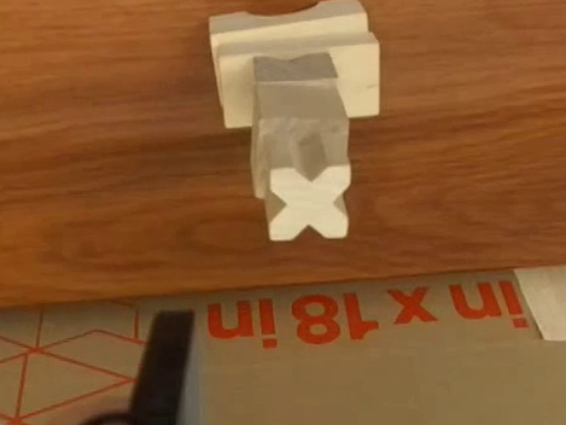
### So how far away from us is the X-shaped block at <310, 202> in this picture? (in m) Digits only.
0.264

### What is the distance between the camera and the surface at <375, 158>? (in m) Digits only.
0.397

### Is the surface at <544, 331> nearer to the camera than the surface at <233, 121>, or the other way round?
surface at <233, 121>

